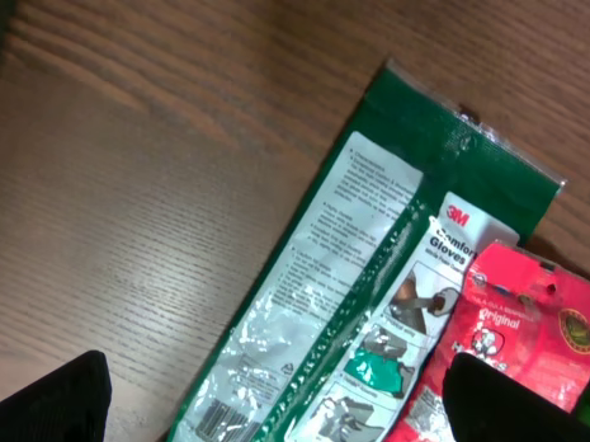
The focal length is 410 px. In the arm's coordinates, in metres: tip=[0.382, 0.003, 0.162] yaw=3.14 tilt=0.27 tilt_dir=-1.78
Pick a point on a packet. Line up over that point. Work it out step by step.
Packet: pixel (374, 254)
Spot straight below the gripper: (257, 230)
Offset right in the picture ≈ 0.072 m
Offset up in the picture ≈ -0.012 m
Picture right, in the arm's axes = (cos(yaw), sin(yaw)) = (cos(3.14), sin(3.14)) = (-1.000, 0.002)
Picture up, in the arm's axes = (-sin(yaw), cos(yaw)) = (-0.002, -1.000)
Move = offset right * picture right + offset up * picture up = 0.072 * (-1.000, 0.002) + (-0.012) * (-0.002, -1.000) = (-0.072, 0.012) m
Target = tip + move = (0.382, 0.003) + (-0.072, 0.012) = (0.310, 0.015) m
Length of the move = sqrt((-0.072)^2 + 0.012^2) = 0.073 m
Already lined up (within 0.02 m)? 0.073 >= 0.02, so no
